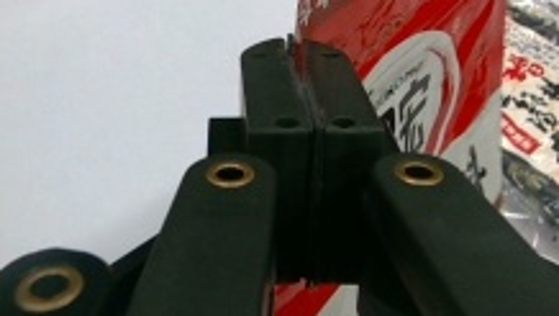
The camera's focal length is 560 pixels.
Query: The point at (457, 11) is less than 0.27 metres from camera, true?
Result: Yes
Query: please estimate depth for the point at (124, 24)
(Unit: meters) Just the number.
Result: 0.39
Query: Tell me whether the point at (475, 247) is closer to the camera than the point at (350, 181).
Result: Yes
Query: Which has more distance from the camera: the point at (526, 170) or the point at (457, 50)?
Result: point at (526, 170)
